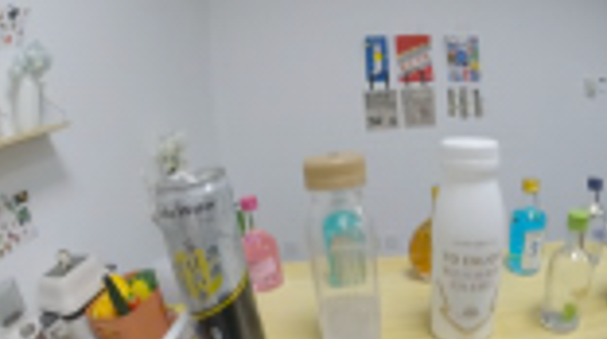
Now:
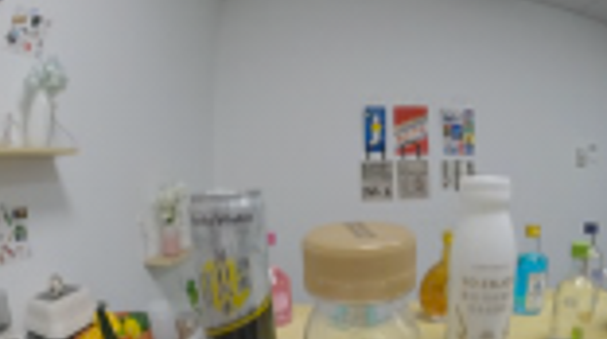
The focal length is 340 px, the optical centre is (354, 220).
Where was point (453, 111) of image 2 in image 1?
[457, 37]
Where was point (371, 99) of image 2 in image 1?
[371, 29]
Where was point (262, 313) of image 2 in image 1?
[240, 295]
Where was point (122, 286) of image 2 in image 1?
[131, 243]
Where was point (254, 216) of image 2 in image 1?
[218, 201]
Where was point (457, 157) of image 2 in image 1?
[462, 84]
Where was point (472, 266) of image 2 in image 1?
[454, 242]
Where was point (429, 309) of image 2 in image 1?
[418, 267]
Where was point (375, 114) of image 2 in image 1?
[376, 44]
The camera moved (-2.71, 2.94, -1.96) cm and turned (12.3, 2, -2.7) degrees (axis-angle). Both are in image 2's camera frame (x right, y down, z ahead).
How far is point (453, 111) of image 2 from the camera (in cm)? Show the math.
Same point in image 1: (457, 37)
Lens distortion: too large to triangulate
Depth ≈ 197.9 cm
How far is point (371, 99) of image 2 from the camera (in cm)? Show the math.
Same point in image 1: (371, 29)
Lens distortion: too large to triangulate
Depth ≈ 197.5 cm
